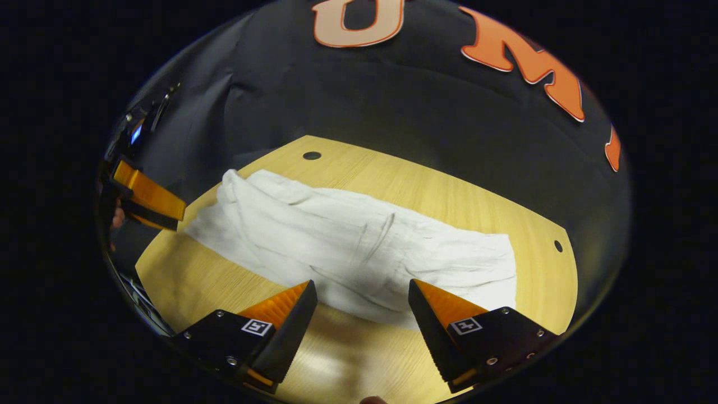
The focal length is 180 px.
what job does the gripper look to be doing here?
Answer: probably folding or handling cloth
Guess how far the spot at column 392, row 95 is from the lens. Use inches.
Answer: 14.7
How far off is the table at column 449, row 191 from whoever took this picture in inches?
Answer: 18.3
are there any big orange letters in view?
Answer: yes, near the top
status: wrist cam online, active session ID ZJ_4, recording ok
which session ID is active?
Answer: ZJ_4
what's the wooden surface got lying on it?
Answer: a white cloth
